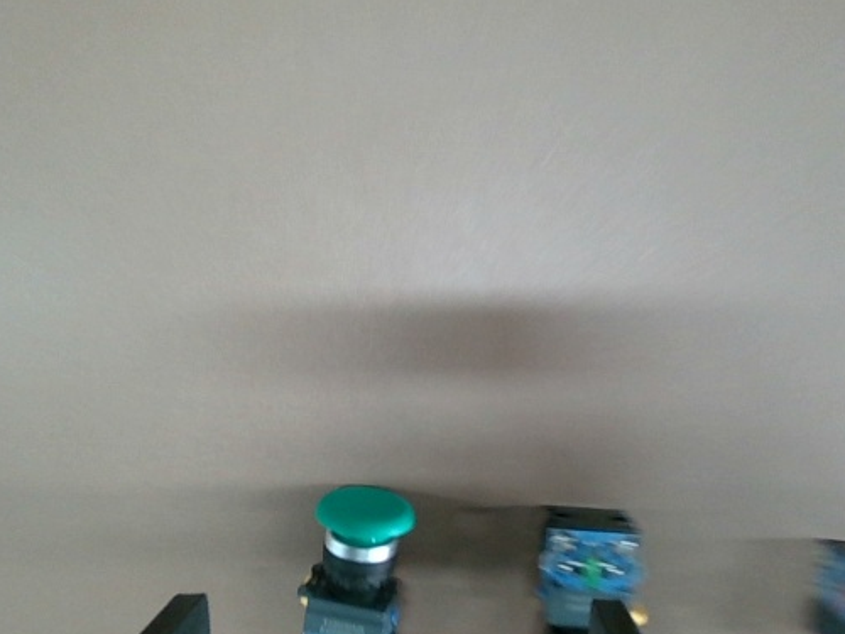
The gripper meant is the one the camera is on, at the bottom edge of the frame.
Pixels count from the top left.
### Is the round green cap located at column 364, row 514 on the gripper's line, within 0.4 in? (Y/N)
N.

